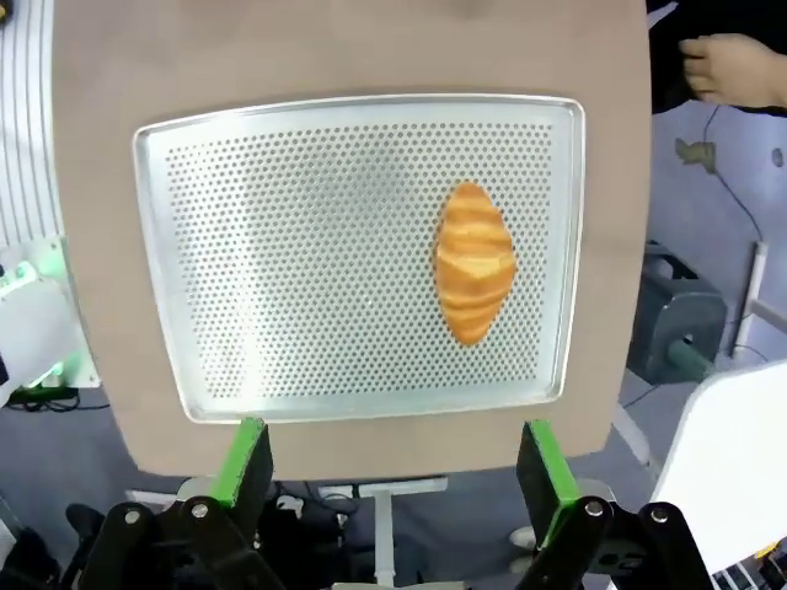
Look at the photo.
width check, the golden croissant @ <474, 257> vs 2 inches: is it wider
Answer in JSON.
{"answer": true}
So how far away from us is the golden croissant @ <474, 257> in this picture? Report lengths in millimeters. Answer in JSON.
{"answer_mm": 355}
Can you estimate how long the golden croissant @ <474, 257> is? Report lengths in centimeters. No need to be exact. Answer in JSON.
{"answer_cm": 14}
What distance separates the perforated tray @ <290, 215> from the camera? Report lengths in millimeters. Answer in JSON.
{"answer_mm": 381}
